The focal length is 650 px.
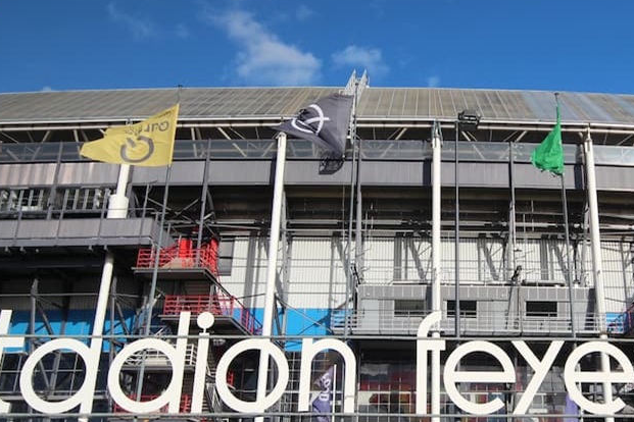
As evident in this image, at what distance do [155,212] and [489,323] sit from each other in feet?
54.7

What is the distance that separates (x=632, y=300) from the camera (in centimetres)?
3056

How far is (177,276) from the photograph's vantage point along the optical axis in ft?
106

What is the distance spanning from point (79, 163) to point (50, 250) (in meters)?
4.90

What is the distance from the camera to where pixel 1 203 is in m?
36.1

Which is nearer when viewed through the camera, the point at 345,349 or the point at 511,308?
the point at 345,349

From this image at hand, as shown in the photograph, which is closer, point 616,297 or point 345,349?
point 345,349

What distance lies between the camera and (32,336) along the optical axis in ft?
59.7

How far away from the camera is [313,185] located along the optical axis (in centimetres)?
3262

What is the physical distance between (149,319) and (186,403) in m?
5.23

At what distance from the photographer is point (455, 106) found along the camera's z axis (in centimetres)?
3811

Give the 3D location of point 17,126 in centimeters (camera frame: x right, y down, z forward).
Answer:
(-1506, -424, 3714)

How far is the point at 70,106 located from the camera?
43788 millimetres

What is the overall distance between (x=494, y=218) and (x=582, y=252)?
489cm

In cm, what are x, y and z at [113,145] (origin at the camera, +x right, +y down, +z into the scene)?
(-657, -213, 2333)

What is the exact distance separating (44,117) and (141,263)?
11467 millimetres

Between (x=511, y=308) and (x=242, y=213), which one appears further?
(x=242, y=213)

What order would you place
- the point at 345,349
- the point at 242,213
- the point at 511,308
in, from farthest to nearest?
the point at 242,213 → the point at 511,308 → the point at 345,349

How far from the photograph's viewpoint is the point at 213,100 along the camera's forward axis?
41.8m

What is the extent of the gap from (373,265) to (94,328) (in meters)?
13.5

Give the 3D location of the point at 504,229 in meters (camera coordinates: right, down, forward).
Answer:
(9.87, 0.98, 33.00)

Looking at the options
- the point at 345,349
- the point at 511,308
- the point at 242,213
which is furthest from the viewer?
the point at 242,213

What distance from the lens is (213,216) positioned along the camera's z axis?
35770 mm
